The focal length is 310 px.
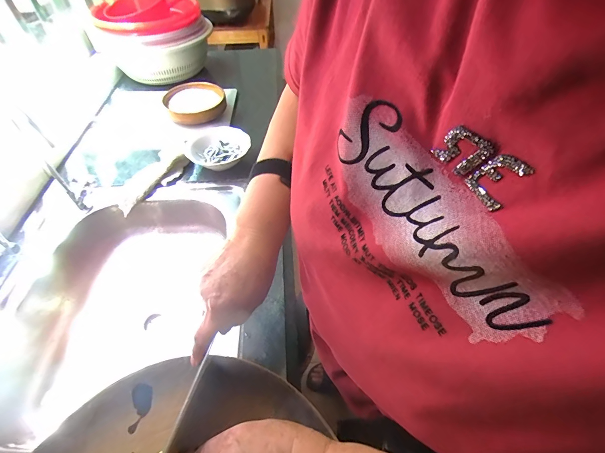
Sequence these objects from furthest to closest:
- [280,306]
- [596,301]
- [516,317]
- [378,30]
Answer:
[280,306], [378,30], [516,317], [596,301]

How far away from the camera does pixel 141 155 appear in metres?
0.754

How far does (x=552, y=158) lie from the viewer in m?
0.121

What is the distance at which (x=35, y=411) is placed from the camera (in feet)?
1.584

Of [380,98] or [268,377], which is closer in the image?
[380,98]

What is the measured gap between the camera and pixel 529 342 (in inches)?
5.36

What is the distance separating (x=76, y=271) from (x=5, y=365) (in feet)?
0.585

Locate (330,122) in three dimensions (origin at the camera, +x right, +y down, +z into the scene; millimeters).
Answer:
(20, -77, 233)

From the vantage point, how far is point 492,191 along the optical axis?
0.473 ft

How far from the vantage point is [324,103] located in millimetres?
241

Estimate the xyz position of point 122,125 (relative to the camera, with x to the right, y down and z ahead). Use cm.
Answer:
(-54.3, -30.6, 94.7)

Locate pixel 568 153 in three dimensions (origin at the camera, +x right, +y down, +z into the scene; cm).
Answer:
(9.8, -2.7, 11.6)

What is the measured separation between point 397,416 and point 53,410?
1.823ft

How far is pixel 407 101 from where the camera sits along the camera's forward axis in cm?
17.0

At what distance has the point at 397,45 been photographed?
16.1 centimetres

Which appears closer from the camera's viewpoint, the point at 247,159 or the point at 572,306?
the point at 572,306

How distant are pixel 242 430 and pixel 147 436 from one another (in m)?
0.137

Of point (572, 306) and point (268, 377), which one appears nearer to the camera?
point (572, 306)

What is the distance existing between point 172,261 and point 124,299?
0.117m

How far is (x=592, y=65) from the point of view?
10.3 centimetres

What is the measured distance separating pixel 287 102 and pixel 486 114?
0.270 m

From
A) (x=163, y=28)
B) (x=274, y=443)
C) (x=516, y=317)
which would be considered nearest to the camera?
(x=516, y=317)

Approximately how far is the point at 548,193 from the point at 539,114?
0.102 feet
